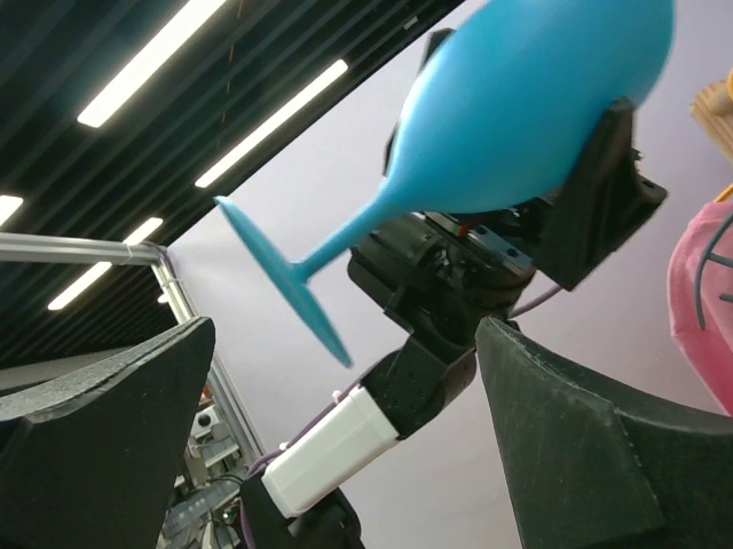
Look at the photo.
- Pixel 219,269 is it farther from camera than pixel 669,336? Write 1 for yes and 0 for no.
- 1
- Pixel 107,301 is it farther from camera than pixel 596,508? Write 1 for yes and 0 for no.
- 1
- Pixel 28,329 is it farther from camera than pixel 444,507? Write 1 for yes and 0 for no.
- 1
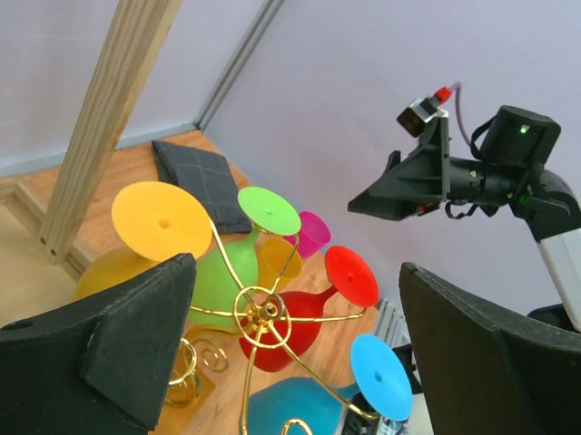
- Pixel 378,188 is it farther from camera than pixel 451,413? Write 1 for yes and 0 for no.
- 1
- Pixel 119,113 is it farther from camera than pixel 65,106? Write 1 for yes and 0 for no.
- 0
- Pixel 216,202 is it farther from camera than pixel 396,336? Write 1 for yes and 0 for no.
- 0
